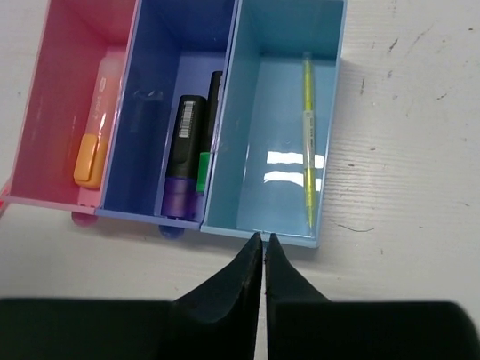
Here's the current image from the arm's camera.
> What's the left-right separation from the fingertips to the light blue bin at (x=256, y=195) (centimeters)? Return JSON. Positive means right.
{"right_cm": -1.3}
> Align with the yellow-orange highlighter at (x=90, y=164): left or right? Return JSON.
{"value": "left"}
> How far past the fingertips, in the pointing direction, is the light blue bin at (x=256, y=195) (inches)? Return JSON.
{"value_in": 4.2}
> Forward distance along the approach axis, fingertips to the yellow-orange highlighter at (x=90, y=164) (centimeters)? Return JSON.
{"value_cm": 12.9}
